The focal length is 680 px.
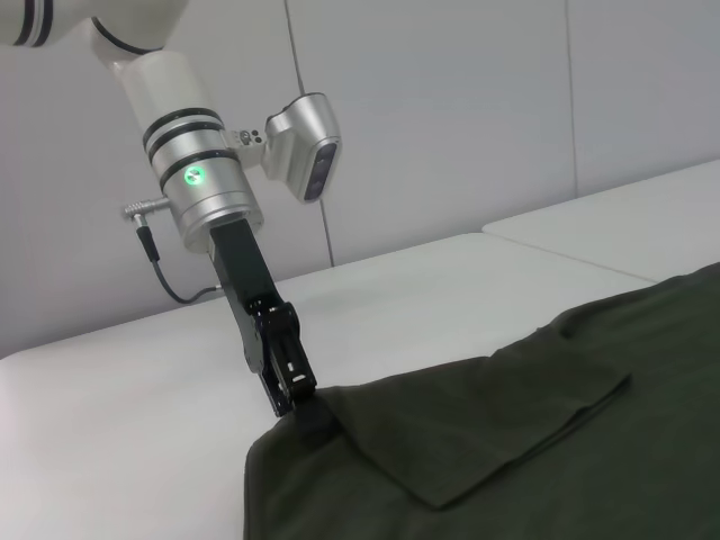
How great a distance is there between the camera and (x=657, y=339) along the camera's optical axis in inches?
20.38

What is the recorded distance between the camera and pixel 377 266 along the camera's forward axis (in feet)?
2.760

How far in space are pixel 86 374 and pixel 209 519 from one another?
30.3 centimetres

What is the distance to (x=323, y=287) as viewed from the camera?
0.788 meters

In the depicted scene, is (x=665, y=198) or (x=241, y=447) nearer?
(x=241, y=447)

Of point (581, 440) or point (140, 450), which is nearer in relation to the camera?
point (581, 440)

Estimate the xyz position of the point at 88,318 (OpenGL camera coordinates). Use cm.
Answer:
(-31.3, -5.4, -77.2)

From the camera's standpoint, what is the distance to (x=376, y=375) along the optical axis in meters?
0.540

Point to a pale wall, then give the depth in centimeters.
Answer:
(450,102), 89.8 centimeters

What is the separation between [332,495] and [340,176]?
0.536 metres

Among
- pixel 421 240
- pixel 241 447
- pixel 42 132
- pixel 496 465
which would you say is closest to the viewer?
pixel 496 465

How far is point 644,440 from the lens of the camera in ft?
1.285

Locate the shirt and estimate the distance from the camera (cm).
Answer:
[540, 450], 39.5 cm

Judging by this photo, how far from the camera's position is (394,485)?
385mm

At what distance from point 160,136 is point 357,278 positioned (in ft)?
1.131

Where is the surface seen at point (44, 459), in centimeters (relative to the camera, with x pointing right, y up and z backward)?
(-23.0, -13.4, -49.1)

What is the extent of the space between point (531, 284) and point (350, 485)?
36.4cm

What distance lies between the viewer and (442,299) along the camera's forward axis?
0.684m

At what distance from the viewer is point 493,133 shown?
3.061 ft
